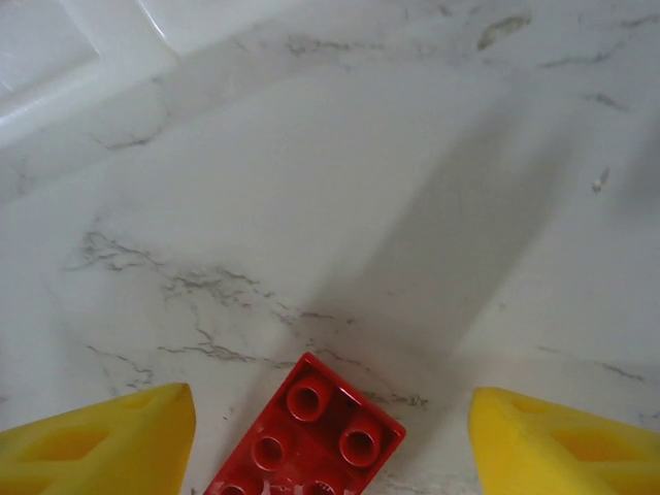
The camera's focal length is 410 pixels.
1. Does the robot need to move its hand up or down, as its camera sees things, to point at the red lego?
down
